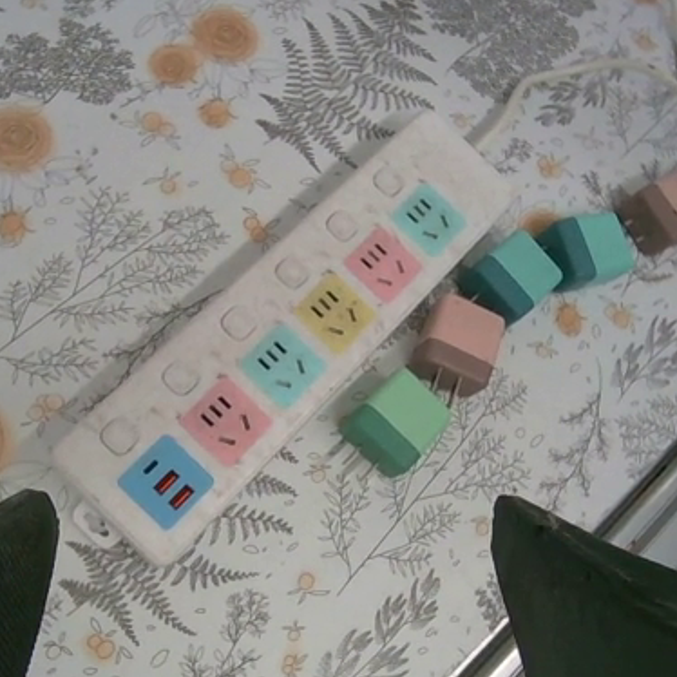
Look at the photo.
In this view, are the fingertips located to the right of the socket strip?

yes

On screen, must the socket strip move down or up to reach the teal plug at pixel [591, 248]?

up

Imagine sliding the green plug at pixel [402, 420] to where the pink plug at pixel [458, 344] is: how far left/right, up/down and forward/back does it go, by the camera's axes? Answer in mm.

34 mm to the right; 42 mm up; 17 mm forward

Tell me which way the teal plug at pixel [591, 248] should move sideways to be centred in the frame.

left

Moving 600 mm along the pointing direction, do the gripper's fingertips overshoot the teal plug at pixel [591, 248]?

yes

